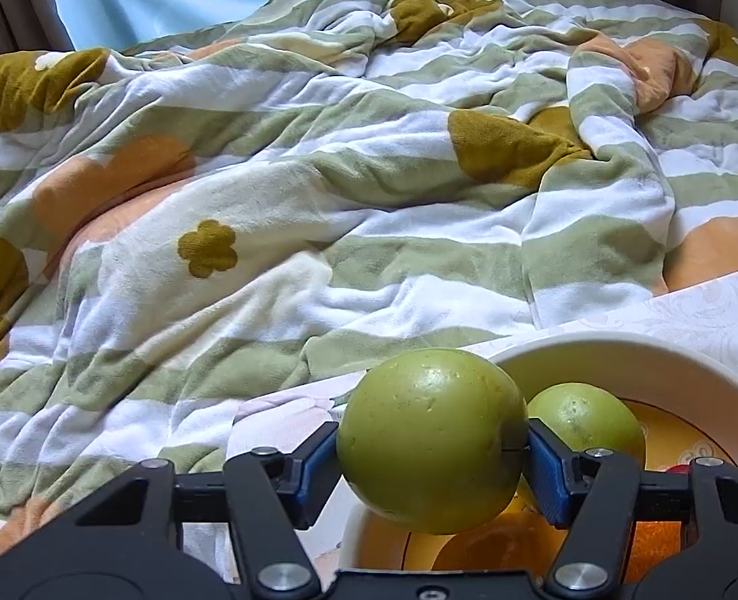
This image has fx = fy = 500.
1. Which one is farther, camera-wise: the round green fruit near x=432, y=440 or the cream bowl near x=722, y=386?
The cream bowl
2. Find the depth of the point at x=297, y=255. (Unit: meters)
0.528 meters
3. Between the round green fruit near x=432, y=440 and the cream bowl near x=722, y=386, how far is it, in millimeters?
142 millimeters
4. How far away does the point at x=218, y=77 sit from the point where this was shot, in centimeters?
62.0 centimeters
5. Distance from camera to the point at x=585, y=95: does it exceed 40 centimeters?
Yes
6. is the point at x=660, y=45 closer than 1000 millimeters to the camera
Yes
